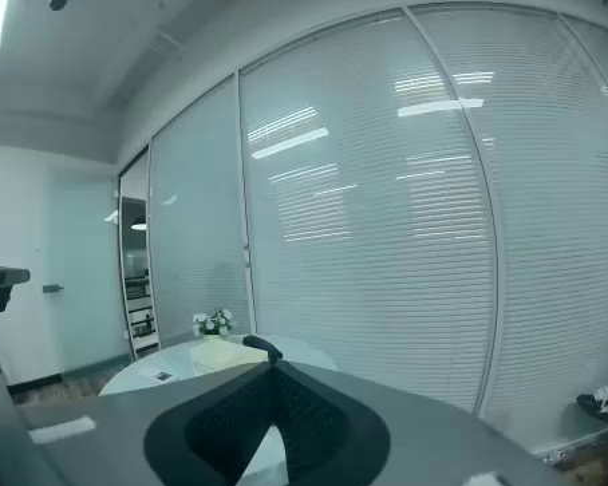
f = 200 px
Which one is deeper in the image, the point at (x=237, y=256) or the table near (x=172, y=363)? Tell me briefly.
The point at (x=237, y=256) is farther.

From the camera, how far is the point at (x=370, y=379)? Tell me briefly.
It's 76.5 centimetres away.

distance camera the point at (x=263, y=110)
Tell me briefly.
102.4 centimetres, roughly.

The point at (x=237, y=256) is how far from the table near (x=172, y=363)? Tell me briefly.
roughly 62.3 centimetres

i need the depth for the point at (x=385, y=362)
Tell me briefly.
It's about 75.1 centimetres away.

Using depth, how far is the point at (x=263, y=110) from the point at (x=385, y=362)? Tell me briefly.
The distance is about 138.7 centimetres.

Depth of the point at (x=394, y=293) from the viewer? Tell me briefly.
It's about 75.9 centimetres away.

